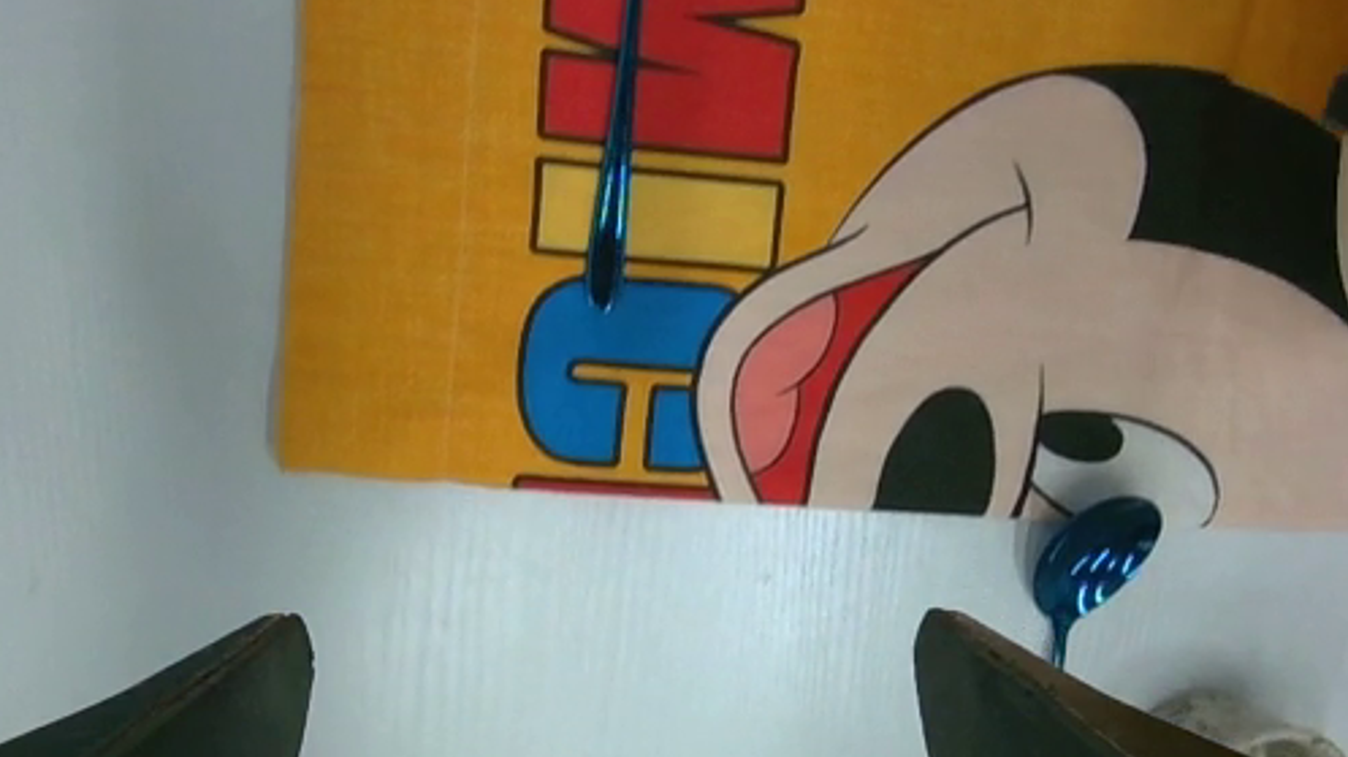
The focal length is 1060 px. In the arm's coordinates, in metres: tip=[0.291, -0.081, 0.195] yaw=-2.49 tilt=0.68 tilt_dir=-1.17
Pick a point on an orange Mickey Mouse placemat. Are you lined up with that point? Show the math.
Orange Mickey Mouse placemat: pixel (429, 120)
Where the gripper would land if lowered vertically: (503, 444)
Offset right in the image ≈ -0.018 m
Offset up in the image ≈ 0.092 m
Image right, in the arm's axes = (cos(yaw), sin(yaw)) = (cos(-2.49), sin(-2.49)) = (-0.795, -0.606)
Image up, in the arm's axes = (-sin(yaw), cos(yaw)) = (0.606, -0.795)
Move = offset right × image right + offset up × image up = -0.018 × (-0.795, -0.606) + 0.092 × (0.606, -0.795) = (0.070, -0.062) m
New position = tip + move = (0.291, -0.081) + (0.070, -0.062) = (0.361, -0.143) m
Length of the move = √(0.070² + (-0.062)²) = 0.094 m
Lined up (within 0.02 m)? 0.094 ≥ 0.02, so no
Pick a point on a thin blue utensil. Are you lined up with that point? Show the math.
Thin blue utensil: pixel (622, 69)
Where the gripper would land if lowered vertically: (503, 444)
Offset right in the image ≈ 0.036 m
Offset up in the image ≈ 0.106 m
Image right, in the arm's axes = (cos(yaw), sin(yaw)) = (cos(-2.49), sin(-2.49)) = (-0.795, -0.606)
Image up, in the arm's axes = (-sin(yaw), cos(yaw)) = (0.606, -0.795)
Move = offset right × image right + offset up × image up = 0.036 × (-0.795, -0.606) + 0.106 × (0.606, -0.795) = (0.036, -0.106) m
New position = tip + move = (0.291, -0.081) + (0.036, -0.106) = (0.327, -0.187) m
Length of the move = √(0.036² + (-0.106)²) = 0.112 m
Lined up (within 0.02 m)? 0.112 ≥ 0.02, so no
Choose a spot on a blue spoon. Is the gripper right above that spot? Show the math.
Blue spoon: pixel (1097, 560)
Where the gripper would land if lowered vertically: (503, 444)
Offset right in the image ≈ 0.191 m
Offset up in the image ≈ -0.044 m
Image right, in the arm's axes = (cos(yaw), sin(yaw)) = (cos(-2.49), sin(-2.49)) = (-0.795, -0.606)
Image up, in the arm's axes = (-sin(yaw), cos(yaw)) = (0.606, -0.795)
Move = offset right × image right + offset up × image up = 0.191 × (-0.795, -0.606) + (-0.044) × (0.606, -0.795) = (-0.179, -0.081) m
New position = tip + move = (0.291, -0.081) + (-0.179, -0.081) = (0.112, -0.162) m
Length of the move = √((-0.179)² + (-0.081)²) = 0.196 m
Lined up (within 0.02 m)? 0.196 ≥ 0.02, so no
